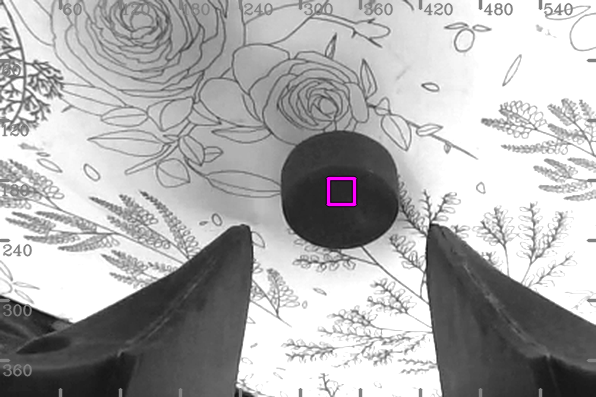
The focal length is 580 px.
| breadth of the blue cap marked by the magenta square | 0.029 meters. |
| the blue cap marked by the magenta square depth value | 0.138 meters. |
